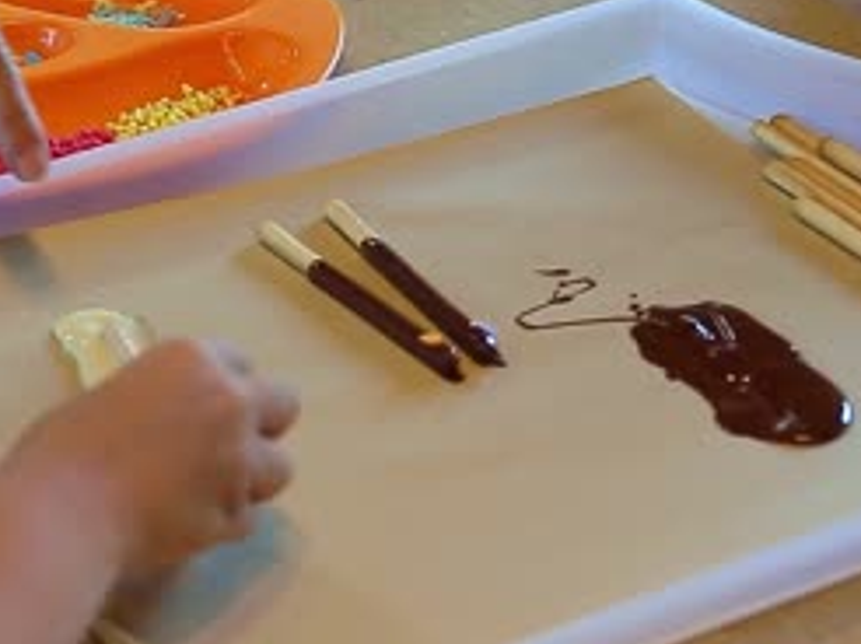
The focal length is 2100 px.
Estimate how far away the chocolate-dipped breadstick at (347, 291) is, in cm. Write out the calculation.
Opposite edges: (257, 226), (463, 374)
True span ≈ 10.1 cm
Span in the image = √((463 - 257)² + (374 - 226)²) = 254 px
Depth = focal length × true span / span in the image = 2100 × 10.1 / 254 = 83.5 cm
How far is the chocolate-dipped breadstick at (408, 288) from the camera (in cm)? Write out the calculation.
Opposite edges: (326, 208), (503, 366)
True span ≈ 9.5 cm
Span in the image = √((503 - 326)² + (366 - 208)²) = 237 px
Depth = focal length × true span / span in the image = 2100 × 9.5 / 237 = 84.2 cm
